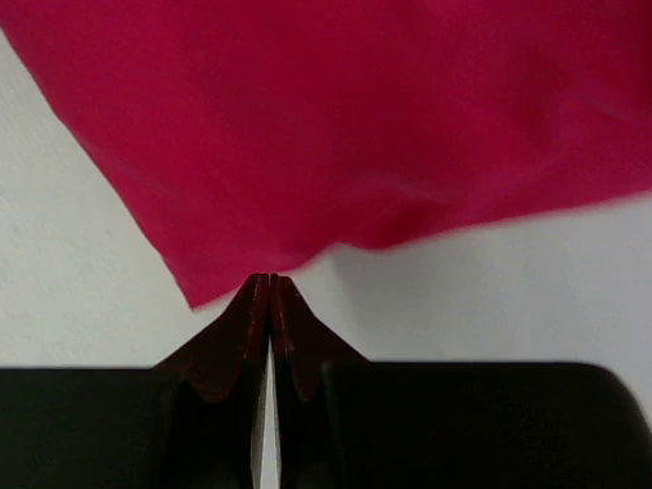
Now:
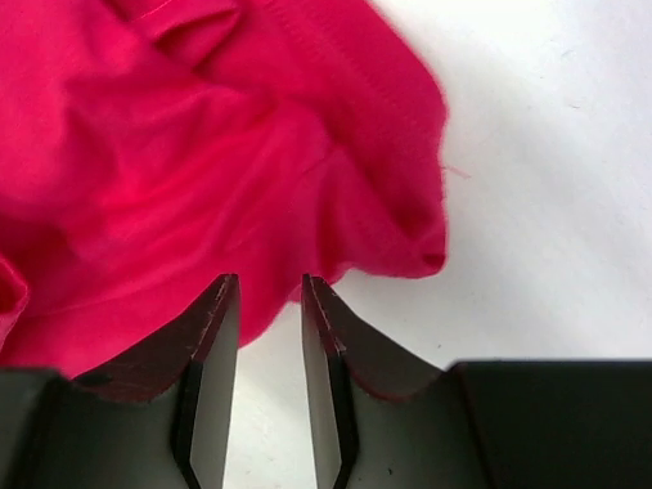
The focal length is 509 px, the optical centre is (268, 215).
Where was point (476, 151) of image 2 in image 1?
out of view
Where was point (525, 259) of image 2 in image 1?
out of view
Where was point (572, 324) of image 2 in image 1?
out of view
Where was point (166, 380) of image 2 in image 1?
on the gripper
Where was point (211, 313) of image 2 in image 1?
on the gripper
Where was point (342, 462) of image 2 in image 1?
on the gripper
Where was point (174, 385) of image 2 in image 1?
on the gripper
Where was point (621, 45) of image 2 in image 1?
out of view
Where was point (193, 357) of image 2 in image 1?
on the gripper
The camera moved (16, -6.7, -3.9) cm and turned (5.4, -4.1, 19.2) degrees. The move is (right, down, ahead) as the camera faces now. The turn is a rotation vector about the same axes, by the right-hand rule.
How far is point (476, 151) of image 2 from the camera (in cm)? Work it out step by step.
Same point in image 1: out of view, so can't triangulate
Depth ≈ 18.6 cm
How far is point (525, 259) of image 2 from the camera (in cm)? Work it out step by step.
Same point in image 1: out of view, so can't triangulate
Depth ≈ 20.0 cm
